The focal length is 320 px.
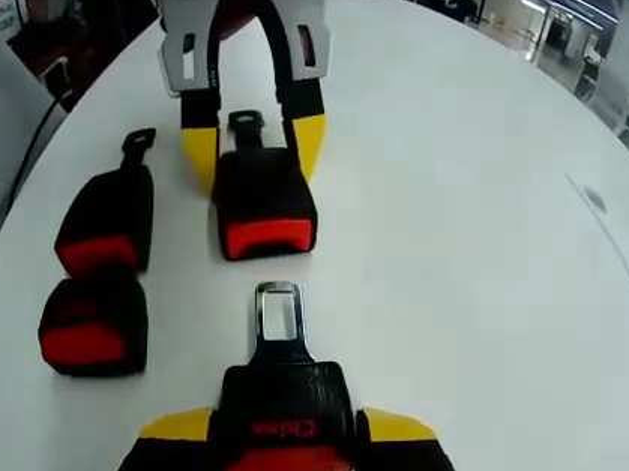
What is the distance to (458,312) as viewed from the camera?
172 mm

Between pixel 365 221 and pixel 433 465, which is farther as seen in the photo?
pixel 365 221

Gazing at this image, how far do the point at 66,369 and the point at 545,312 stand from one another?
29.2cm

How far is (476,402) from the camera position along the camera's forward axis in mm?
136

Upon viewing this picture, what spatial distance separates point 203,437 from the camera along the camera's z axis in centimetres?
7.7

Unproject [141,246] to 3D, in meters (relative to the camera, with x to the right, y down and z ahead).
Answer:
(-0.087, 0.004, 0.145)

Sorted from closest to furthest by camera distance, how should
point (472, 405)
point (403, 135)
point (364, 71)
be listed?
point (472, 405), point (403, 135), point (364, 71)

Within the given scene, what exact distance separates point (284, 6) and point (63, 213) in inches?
8.17

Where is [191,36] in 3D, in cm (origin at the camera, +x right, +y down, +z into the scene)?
(-6.1, -11.1, 14.0)

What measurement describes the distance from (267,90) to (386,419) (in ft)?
1.064

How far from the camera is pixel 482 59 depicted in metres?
0.551

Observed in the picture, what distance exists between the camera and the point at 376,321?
161 mm

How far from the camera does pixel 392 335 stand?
0.157 meters

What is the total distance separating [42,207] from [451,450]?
323 millimetres

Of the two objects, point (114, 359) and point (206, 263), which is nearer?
point (114, 359)

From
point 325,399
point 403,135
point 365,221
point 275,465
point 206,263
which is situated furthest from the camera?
point 403,135

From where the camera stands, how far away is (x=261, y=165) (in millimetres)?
184

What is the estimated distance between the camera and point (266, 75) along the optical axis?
0.349 meters

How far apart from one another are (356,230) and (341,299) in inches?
2.09

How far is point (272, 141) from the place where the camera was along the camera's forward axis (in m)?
0.256

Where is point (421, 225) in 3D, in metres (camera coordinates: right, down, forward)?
(0.075, -0.008, 0.216)

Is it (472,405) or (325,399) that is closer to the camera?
(325,399)

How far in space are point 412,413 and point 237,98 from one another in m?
0.315
